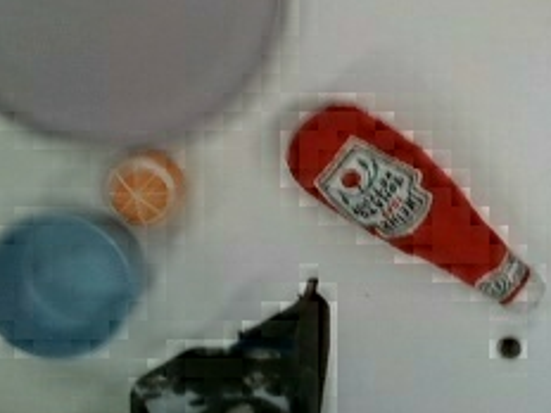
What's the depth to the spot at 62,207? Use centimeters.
50.2 cm
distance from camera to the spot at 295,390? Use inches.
4.5 in
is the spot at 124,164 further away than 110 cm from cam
No
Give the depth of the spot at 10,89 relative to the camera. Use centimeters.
47.9 cm
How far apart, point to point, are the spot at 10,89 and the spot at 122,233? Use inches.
4.5 in
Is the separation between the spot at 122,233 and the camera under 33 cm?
No
